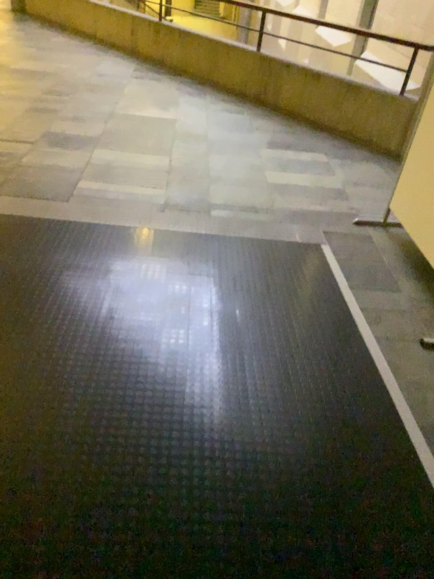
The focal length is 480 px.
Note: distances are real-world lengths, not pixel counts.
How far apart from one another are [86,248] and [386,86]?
3525 mm

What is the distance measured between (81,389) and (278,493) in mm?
767

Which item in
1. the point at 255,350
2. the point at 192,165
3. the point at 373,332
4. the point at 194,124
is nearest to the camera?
the point at 255,350

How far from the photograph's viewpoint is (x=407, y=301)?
104 inches

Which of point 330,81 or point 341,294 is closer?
point 341,294

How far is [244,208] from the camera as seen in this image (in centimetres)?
332

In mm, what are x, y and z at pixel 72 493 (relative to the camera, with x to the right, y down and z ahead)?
(-410, 598, 1379)

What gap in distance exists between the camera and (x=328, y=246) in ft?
9.79

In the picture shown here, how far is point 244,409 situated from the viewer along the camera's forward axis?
1743 mm

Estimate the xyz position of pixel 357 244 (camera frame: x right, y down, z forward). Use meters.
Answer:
(0.90, -0.25, 3.08)

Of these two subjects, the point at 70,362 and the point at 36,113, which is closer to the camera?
the point at 70,362

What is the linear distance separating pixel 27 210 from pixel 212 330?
1.52 meters

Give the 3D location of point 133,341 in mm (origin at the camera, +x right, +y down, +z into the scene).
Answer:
(-340, 239, 1987)

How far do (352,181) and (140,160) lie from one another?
5.71ft

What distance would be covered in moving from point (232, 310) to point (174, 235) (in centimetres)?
80

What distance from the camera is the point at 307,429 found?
1699 millimetres

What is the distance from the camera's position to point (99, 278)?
93.1 inches

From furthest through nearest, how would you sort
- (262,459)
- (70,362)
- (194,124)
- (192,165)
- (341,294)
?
(194,124) → (192,165) → (341,294) → (70,362) → (262,459)

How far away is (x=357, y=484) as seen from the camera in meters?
1.52

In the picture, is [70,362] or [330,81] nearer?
[70,362]

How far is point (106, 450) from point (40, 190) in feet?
7.09

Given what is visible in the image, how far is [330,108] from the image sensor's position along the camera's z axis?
4.87 metres

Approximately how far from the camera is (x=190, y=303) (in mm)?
2273
